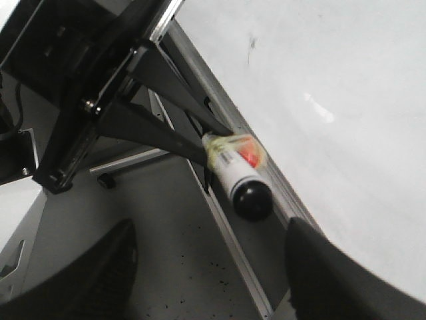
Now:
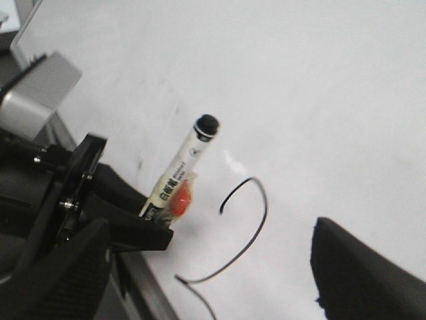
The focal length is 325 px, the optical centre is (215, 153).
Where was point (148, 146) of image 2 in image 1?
[261, 22]
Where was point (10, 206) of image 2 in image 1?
moved
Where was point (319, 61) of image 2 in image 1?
out of view
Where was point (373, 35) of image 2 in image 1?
out of view
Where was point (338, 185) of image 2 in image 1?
out of view
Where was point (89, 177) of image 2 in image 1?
moved
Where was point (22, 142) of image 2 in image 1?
moved
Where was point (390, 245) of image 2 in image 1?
out of view
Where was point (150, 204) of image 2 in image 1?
moved
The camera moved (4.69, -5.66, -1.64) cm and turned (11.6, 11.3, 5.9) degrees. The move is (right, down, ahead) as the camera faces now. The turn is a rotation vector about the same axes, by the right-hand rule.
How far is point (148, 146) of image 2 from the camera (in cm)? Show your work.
Match in image 1: (261, 22)
Lens distortion: small
Corrected for the turn = (261, 22) rotated by (-11.6, -11.3, -5.9) degrees = (186, 94)
Disparity in y = 94 − 146 = -52 px
Pixels from centre = 94 − 153 = -59 px
Depth = (focal length × move down − pixels from centre × move ahead) / disparity = (325 × (-5.66) − (-59) × (-1.64)) / (-52) = (-1839.5 − 96.76) / (-52) = -1936.26 / (-52) = 37.2 cm
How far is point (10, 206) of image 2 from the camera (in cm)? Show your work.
Match in image 1: it moved, so can't triangulate
Estimated depth ≈ 19.9 cm
